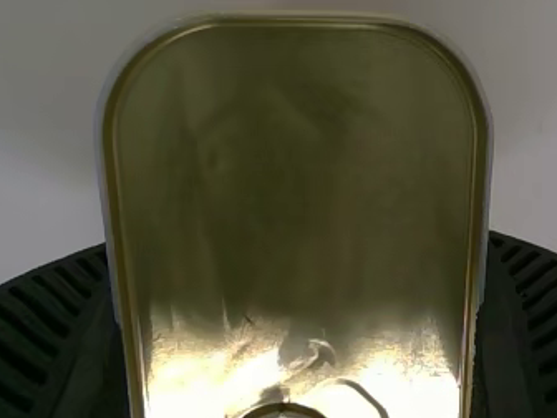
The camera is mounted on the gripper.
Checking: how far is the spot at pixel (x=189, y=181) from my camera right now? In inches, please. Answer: Roughly 3.7 inches.
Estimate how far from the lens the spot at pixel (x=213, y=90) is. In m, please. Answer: About 0.091 metres.
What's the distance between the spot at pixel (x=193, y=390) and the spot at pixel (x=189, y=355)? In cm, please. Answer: 0.5 centimetres or so.
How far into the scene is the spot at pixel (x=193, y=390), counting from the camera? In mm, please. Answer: Around 98 millimetres.
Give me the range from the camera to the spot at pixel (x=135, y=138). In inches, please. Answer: Close to 3.6 inches.
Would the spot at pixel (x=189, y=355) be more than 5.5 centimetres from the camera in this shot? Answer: Yes
